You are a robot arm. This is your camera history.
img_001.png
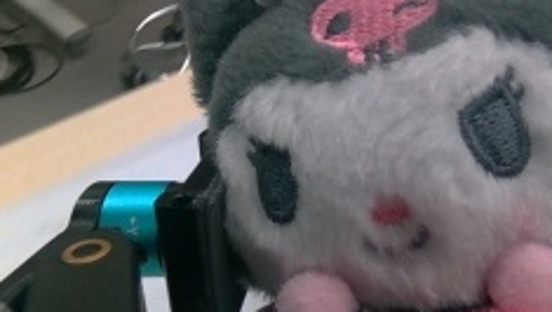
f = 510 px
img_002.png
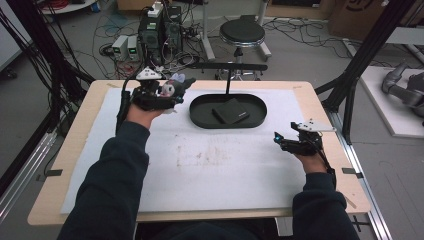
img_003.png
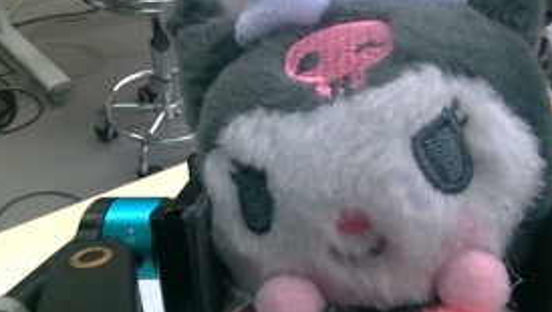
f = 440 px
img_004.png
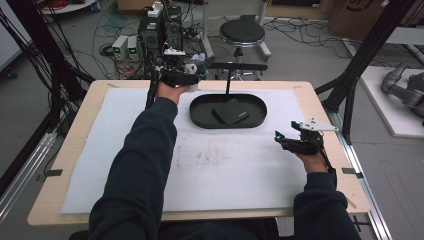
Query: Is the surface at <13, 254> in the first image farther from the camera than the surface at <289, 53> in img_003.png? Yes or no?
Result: Yes
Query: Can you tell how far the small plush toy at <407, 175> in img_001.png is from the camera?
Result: 6.8 cm
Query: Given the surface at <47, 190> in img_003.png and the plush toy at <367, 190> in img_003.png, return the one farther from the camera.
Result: The surface at <47, 190> in img_003.png
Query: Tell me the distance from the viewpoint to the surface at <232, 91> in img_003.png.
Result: 8.2 cm
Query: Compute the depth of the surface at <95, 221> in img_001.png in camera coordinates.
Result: 8.9 cm
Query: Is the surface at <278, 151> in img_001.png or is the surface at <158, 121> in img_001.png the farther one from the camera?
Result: The surface at <158, 121> in img_001.png
